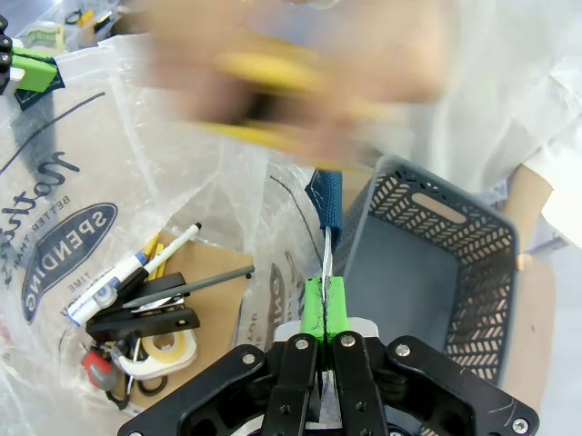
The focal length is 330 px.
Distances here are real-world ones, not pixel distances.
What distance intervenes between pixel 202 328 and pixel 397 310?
0.900ft

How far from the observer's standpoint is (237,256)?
40.3 cm

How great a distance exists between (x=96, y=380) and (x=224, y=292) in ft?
0.605

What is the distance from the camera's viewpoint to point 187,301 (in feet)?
1.202

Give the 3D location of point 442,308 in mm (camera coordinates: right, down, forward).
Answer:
(236, 134, 483)

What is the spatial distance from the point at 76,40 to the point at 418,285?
1.626 meters

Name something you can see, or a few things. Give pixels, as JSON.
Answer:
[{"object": "navy strap", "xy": [327, 204]}]

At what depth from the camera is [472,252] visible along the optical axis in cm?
49.9

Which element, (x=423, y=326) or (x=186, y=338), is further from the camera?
(x=423, y=326)

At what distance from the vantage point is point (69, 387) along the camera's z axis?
0.283 metres

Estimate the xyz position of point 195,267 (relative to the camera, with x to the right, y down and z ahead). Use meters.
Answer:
(-0.120, 0.052, 0.384)

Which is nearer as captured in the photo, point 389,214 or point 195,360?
point 195,360

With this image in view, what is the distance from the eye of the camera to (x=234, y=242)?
0.396m

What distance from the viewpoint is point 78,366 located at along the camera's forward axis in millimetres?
299

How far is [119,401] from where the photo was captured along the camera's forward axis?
0.297m

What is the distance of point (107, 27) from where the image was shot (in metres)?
1.083

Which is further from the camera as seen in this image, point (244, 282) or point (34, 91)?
point (244, 282)

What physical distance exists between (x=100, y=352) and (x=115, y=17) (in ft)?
4.417
